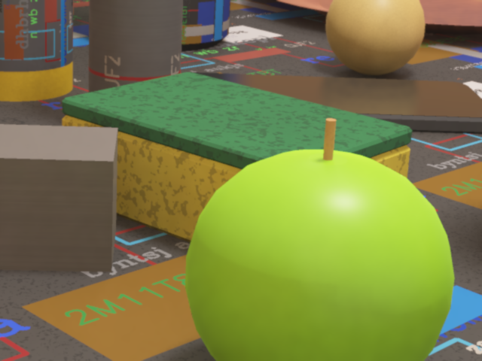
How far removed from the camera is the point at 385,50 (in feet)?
2.038

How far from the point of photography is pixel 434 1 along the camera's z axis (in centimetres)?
89.3

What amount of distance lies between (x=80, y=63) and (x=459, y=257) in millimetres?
315

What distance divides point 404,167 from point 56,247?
129 millimetres

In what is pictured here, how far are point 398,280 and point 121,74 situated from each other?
0.868 ft

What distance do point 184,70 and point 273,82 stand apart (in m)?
0.072

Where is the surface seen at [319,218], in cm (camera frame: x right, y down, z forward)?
(1.8, 0.9, 25.8)

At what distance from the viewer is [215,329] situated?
0.269 metres

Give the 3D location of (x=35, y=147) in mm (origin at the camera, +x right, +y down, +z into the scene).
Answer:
(-66, -11, 359)

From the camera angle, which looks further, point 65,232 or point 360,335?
point 65,232

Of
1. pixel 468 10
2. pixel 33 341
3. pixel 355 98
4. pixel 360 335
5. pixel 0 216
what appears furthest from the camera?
pixel 468 10

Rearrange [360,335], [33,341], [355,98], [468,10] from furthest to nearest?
[468,10], [355,98], [33,341], [360,335]

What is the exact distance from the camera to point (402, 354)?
0.264m

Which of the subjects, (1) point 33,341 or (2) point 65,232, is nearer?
(1) point 33,341

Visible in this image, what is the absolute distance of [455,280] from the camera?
0.369 meters

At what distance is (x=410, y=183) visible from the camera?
0.280m

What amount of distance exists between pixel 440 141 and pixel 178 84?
0.146m

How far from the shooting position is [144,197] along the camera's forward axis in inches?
15.57

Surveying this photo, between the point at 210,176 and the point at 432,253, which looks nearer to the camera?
the point at 432,253

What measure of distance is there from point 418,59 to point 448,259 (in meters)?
0.436

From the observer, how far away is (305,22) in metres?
0.798

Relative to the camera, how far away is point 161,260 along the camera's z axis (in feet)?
1.222

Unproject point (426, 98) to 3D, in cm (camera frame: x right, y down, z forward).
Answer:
(9.4, -4.2, 56.8)
